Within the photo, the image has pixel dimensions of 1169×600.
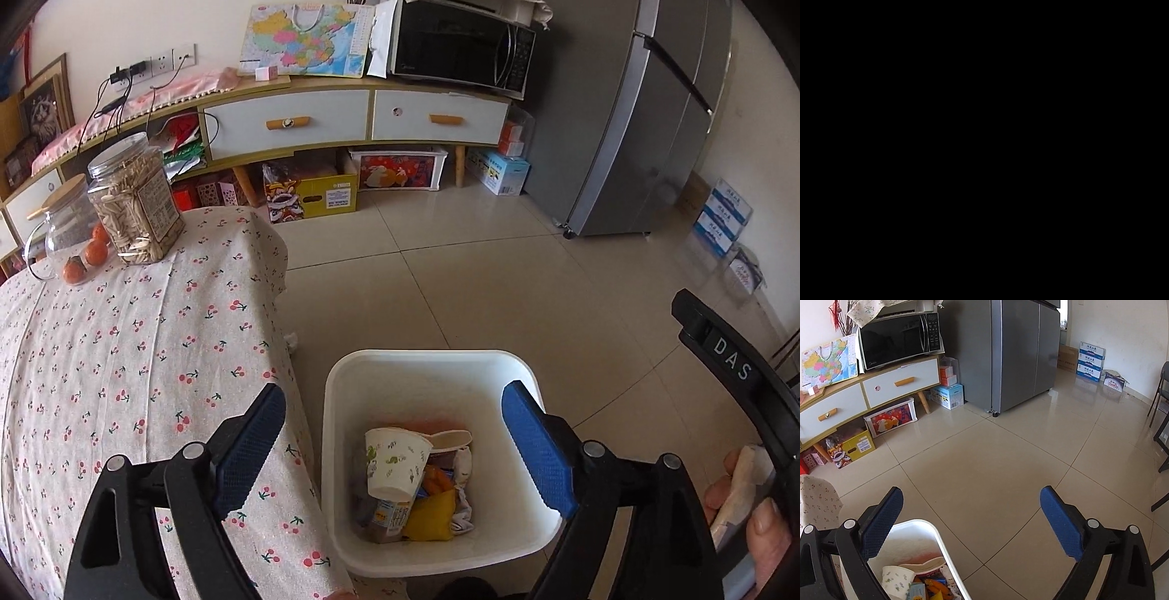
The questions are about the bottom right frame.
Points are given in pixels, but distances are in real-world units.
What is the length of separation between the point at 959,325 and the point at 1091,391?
5.326 feet

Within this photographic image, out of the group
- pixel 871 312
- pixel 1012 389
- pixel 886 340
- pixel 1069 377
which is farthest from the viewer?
pixel 1069 377

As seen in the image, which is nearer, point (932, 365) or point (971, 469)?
point (971, 469)

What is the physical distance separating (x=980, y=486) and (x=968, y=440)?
305 mm

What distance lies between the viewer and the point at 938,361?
91.2cm

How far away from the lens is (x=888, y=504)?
8.1 cm

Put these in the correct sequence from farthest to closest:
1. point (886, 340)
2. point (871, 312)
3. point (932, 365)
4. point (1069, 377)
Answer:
point (1069, 377)
point (932, 365)
point (886, 340)
point (871, 312)

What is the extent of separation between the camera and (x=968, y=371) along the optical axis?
1.007 meters

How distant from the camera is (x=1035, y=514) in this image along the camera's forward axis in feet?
1.867

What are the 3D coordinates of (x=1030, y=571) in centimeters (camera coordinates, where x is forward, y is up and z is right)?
(40.9, -37.5, 14.7)

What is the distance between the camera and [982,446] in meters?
0.854

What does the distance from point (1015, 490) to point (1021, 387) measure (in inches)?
28.11

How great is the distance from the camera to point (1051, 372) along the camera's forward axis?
4.222ft

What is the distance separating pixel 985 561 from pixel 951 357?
1175 millimetres

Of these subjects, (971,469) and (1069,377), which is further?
(1069,377)

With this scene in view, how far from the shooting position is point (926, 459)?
774 millimetres

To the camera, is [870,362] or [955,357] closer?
[870,362]

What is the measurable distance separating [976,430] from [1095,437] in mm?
761

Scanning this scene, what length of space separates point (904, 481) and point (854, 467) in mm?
339

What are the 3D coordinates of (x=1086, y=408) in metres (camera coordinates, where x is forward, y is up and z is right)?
(1.232, 0.337, 0.879)

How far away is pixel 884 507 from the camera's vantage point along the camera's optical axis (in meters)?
0.076

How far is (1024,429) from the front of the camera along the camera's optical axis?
3.184 ft

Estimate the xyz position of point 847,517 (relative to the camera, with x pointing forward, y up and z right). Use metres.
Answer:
(0.486, -0.290, -0.555)
